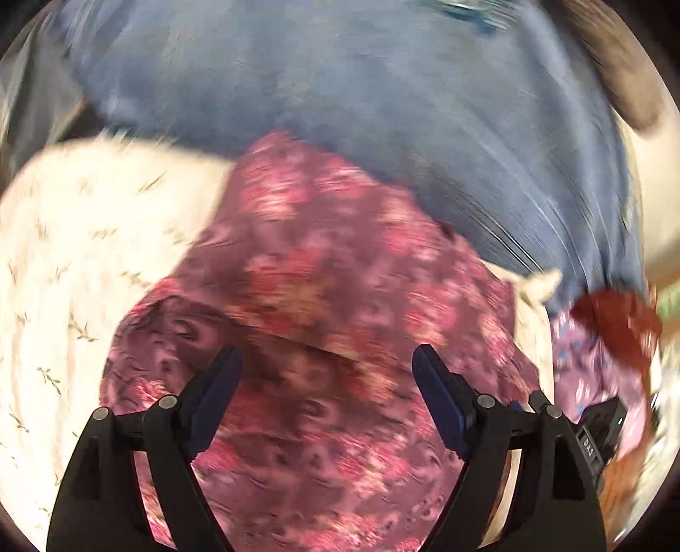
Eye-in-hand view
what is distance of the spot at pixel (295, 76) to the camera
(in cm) about 21.3 centimetres
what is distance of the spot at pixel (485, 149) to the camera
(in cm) about 26.6 centimetres
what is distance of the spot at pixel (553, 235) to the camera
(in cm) about 33.9 centimetres
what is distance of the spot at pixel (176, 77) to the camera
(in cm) about 19.1 centimetres
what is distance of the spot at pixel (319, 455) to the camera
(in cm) about 14.8 centimetres
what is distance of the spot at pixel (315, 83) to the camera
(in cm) about 21.9 centimetres
